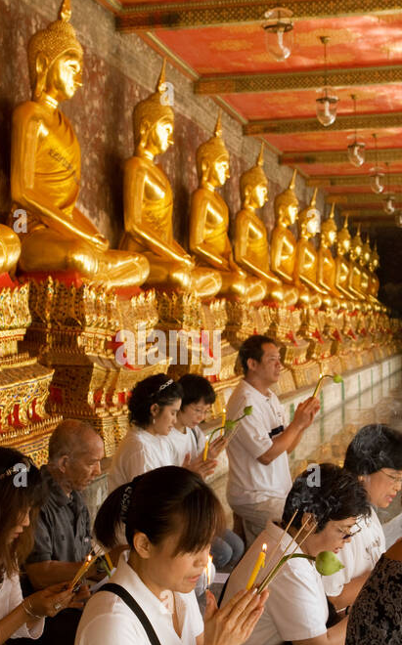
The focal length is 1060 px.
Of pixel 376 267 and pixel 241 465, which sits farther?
pixel 376 267

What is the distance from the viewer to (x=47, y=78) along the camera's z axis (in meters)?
6.60

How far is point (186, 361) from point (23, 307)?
10.3ft

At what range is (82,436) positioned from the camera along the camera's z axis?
152 inches

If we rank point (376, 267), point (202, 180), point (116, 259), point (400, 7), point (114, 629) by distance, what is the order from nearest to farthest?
point (114, 629), point (116, 259), point (400, 7), point (202, 180), point (376, 267)

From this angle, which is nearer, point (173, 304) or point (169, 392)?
point (169, 392)

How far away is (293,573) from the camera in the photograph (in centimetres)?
279

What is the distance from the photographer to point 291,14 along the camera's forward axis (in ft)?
25.3

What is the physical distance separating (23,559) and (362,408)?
11.9m

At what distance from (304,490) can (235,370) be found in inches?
305

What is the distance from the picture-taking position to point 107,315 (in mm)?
6503

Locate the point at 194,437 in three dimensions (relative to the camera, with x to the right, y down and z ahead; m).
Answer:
(-0.03, 0.57, 5.20)

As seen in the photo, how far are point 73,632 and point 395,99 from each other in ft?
31.5

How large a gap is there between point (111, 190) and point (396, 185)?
37.5 ft

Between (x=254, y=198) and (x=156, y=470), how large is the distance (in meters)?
10.5

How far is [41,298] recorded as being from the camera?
6.20 meters

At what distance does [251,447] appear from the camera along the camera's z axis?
5.20 m

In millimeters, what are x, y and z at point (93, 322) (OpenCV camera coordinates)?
(-640, -1, 6307)

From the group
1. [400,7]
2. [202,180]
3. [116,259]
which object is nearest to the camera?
[116,259]

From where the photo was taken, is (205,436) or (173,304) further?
(173,304)

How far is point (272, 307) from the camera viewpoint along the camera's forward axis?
12369mm

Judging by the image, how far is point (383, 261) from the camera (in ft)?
95.0

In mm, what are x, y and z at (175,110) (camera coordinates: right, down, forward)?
(-250, -2040, 10427)
